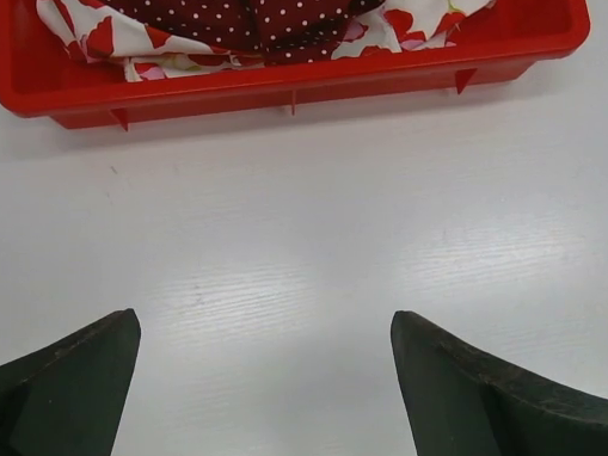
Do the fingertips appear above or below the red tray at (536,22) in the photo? The fingertips appear below the red tray at (536,22) in the photo.
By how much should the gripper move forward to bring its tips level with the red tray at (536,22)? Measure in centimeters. The red tray: 30.5 cm.
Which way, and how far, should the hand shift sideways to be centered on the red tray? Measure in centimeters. Roughly 21.2 cm to the right.
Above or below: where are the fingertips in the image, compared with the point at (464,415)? The fingertips appear above the point at (464,415) in the image.
